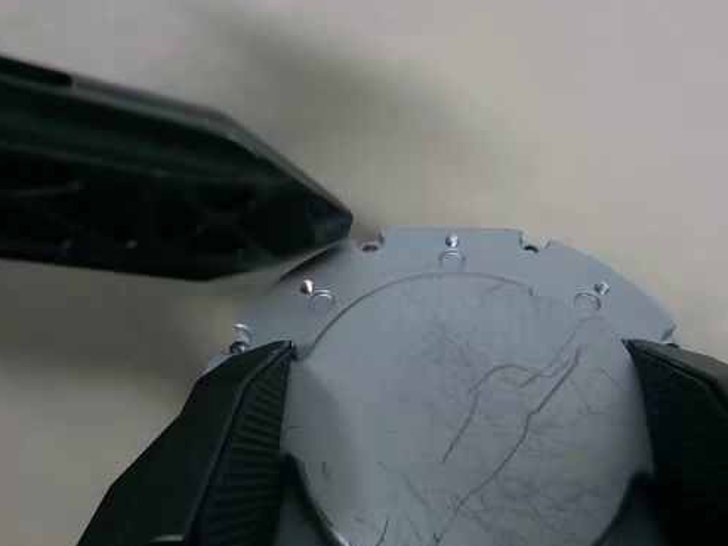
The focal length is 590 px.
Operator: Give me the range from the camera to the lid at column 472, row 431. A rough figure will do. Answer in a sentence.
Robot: The lid at column 472, row 431 sits about 3 inches away.
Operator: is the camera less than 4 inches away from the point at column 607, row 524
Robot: yes
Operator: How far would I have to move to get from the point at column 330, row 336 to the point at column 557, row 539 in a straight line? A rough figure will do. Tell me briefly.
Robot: Roughly 2 inches.
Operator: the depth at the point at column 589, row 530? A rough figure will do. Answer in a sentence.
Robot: It's about 3 inches away.
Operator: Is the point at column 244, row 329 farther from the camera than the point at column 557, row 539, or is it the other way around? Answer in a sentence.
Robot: My answer is the point at column 244, row 329.
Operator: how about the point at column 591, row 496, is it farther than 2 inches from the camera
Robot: yes
